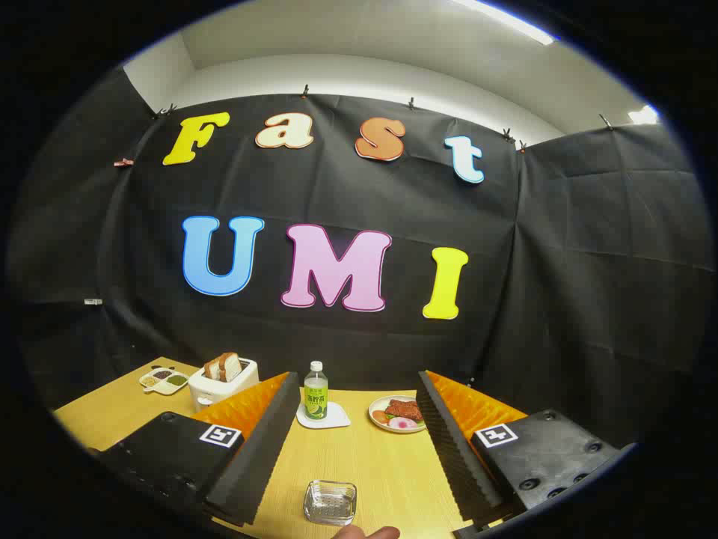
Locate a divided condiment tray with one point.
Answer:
[164, 380]

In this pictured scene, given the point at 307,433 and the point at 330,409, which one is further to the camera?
the point at 330,409

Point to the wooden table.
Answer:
(372, 464)

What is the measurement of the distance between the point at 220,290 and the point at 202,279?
0.087 m

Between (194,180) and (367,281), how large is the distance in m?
0.831

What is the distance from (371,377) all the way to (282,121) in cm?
124.6

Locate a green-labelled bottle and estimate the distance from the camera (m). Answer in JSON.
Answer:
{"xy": [315, 391], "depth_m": 0.541}

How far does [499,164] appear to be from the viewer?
3.055ft

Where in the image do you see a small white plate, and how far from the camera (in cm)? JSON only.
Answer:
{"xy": [397, 414], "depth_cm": 59.0}

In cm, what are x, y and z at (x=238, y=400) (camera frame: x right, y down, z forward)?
(-6.1, 7.5, 9.5)

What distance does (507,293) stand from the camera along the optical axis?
0.944 metres

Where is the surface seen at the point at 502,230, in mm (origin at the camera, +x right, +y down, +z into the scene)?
(635, -206, 941)

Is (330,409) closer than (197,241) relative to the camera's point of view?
Yes

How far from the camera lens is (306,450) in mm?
408

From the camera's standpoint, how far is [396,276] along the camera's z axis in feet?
2.880

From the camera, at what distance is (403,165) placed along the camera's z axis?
87.6 centimetres

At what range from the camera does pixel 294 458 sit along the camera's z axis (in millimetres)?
368

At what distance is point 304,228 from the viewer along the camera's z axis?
2.698 ft

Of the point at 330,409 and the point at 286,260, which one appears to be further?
the point at 286,260

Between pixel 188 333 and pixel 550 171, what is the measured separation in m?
1.701

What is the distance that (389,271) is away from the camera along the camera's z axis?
0.874 metres

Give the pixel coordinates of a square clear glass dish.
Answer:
(330, 501)
